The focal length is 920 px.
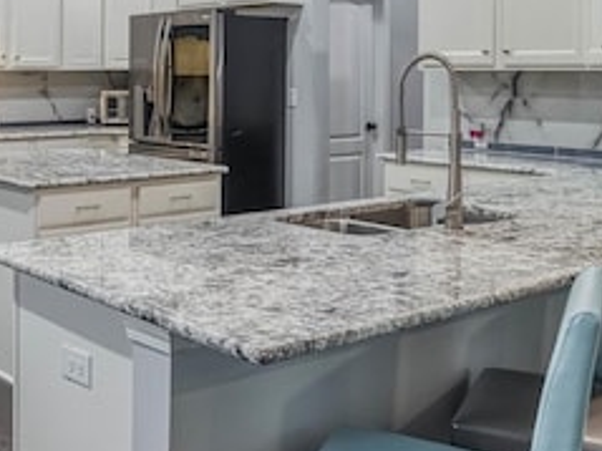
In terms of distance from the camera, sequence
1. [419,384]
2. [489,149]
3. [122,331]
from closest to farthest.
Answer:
1. [122,331]
2. [419,384]
3. [489,149]

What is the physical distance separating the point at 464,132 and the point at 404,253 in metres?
3.38

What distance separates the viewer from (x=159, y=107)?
20.4 ft

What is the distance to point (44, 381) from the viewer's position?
7.11 feet

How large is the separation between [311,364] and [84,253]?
23.5 inches

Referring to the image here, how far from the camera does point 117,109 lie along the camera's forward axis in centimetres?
740

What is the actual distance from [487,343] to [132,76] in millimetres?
4417

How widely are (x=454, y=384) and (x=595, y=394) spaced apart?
0.33m

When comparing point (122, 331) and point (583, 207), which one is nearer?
point (122, 331)

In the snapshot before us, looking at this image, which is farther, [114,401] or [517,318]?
[517,318]

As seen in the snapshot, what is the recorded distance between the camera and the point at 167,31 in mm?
6147

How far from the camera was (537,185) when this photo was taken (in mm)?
3836

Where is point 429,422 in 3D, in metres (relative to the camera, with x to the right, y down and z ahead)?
(0.29, 0.47, 2.44)

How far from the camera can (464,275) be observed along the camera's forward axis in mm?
2165

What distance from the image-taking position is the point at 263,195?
6.36m

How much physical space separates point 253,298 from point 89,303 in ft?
1.25

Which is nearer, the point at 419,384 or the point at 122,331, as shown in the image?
the point at 122,331

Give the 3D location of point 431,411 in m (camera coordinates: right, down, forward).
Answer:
(0.30, 0.45, 2.45)

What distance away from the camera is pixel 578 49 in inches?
187

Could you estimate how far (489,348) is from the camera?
2622 mm

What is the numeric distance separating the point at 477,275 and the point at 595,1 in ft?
9.04

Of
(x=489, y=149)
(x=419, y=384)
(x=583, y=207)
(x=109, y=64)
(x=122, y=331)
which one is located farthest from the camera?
(x=109, y=64)

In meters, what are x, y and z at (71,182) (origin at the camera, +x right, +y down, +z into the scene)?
(-0.94, -0.17, 3.70)
